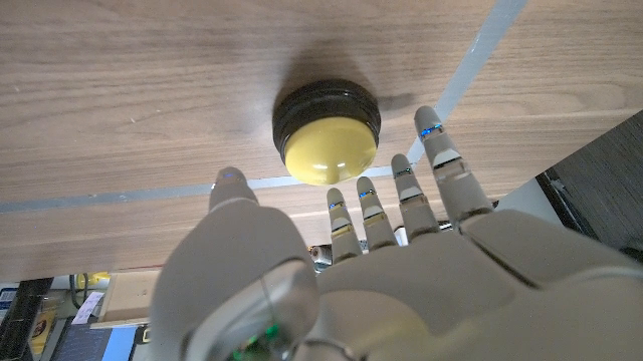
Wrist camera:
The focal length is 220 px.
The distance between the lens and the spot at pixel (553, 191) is 135.3 cm.
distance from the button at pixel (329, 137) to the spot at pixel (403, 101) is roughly 7.1 cm
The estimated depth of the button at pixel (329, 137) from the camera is 14.9 cm.
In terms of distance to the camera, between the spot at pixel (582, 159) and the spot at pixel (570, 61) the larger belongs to the spot at pixel (582, 159).
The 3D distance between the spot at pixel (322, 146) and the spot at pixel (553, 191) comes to 184.6 cm.
